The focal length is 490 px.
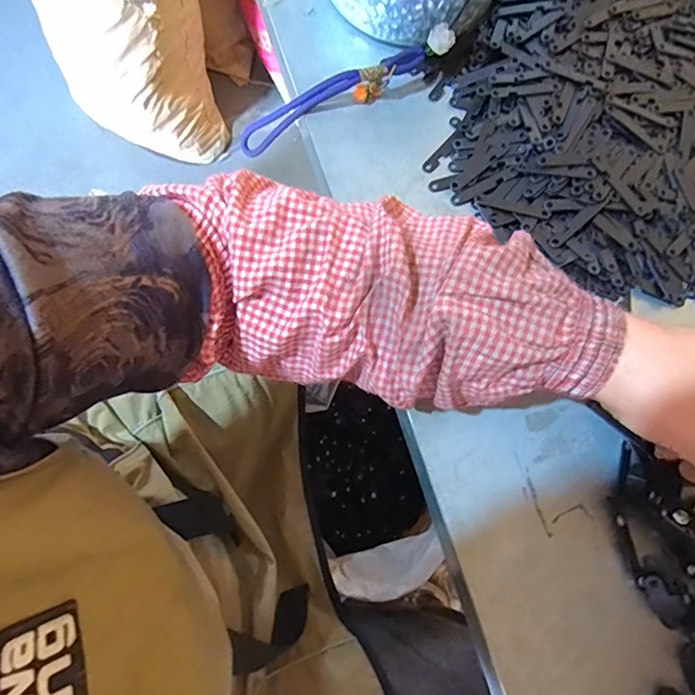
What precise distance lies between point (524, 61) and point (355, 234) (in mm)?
228

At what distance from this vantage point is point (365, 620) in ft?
1.679

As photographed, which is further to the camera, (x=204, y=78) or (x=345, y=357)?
(x=204, y=78)

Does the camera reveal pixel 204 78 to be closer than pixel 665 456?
No

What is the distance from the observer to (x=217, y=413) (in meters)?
0.484

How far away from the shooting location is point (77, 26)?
3.264ft

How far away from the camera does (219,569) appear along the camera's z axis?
410 millimetres

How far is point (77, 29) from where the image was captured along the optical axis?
1.003 metres

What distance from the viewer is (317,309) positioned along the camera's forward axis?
0.811 feet

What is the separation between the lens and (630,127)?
1.155 feet

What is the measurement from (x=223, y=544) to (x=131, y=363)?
277mm

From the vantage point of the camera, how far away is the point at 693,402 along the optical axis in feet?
0.760

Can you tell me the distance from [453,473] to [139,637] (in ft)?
0.622

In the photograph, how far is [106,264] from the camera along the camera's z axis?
0.207m

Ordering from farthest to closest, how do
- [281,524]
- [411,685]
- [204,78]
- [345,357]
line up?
[204,78] > [281,524] > [411,685] > [345,357]

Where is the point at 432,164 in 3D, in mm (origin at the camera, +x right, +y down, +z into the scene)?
(62, -135, 357)

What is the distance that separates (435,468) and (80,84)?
131.9cm

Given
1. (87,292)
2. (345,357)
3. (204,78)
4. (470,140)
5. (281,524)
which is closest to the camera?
(87,292)

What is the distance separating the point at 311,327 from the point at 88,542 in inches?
5.61

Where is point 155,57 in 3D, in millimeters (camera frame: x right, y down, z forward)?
(-419, -633, 1060)

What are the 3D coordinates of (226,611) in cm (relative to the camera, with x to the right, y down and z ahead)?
(-9.6, 21.0, 38.7)

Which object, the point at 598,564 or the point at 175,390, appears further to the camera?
the point at 175,390

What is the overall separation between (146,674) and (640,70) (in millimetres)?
495
